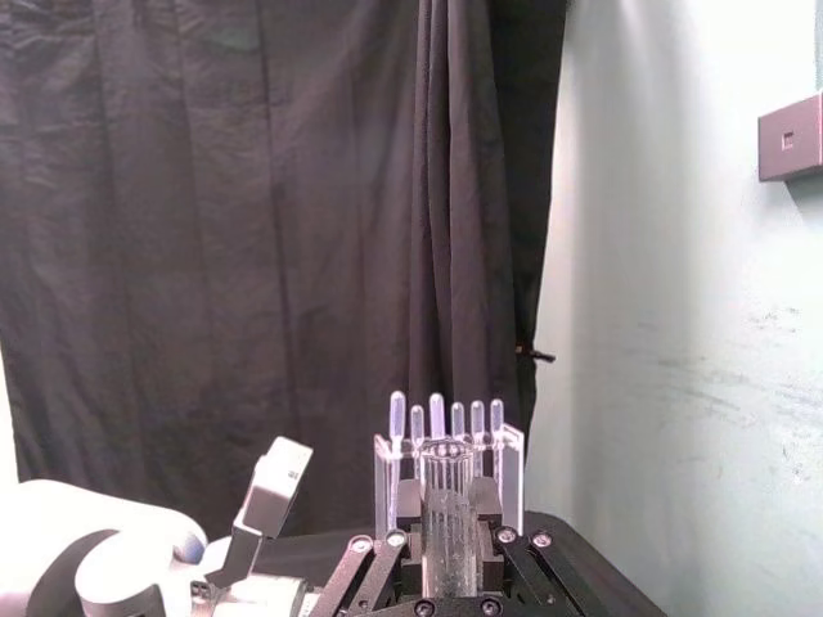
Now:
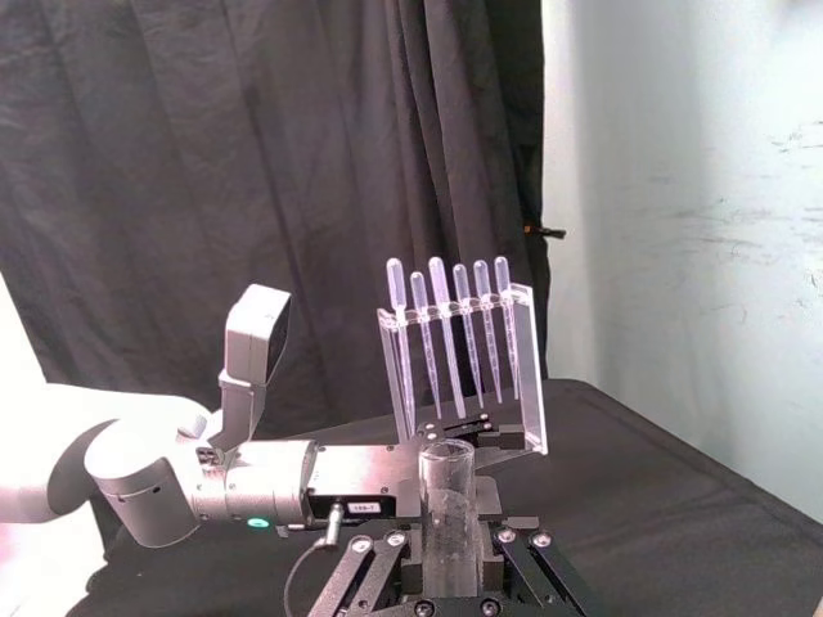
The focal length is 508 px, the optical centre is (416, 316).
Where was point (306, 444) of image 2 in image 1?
[297, 583]
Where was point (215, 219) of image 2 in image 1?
[221, 298]
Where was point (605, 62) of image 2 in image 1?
[605, 211]
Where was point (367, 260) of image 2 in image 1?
[362, 358]
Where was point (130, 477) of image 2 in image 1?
[120, 603]
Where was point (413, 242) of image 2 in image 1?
[410, 351]
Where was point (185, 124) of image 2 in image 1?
[211, 207]
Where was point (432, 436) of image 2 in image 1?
hidden
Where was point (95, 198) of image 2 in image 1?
[109, 261]
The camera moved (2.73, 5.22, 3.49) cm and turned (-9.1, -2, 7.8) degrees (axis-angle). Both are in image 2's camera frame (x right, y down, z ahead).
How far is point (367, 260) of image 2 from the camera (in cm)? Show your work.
Match in image 1: (362, 358)
Lens distortion: small
Corrected for the turn = (362, 358) rotated by (9.1, 2, -7.8) degrees = (381, 283)
Disparity in y = 283 - 260 = 23 px
Pixels from centre = 283 - 316 = -33 px
Depth = (focal length * move down - pixels from centre * move ahead) / disparity = (508 * 5.22 - (-33) * 3.49) / 23 = (2651.76 - (-115.17)) / 23 = 2766.93 / 23 = 120.3 cm
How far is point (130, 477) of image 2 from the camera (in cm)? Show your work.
Match in image 1: (120, 603)
Lens distortion: small
Corrected for the turn = (120, 603) rotated by (9.1, 2, -7.8) degrees = (197, 533)
Disparity in x = 197 - 130 = 67 px
Pixels from centre = 197 - 416 = -219 px
Depth = (focal length * move right - pixels from centre * move ahead) / disparity = (508 * 2.73 - (-219) * 3.49) / 67 = (1386.84 - (-764.31)) / 67 = 2151.15 / 67 = 32.1 cm
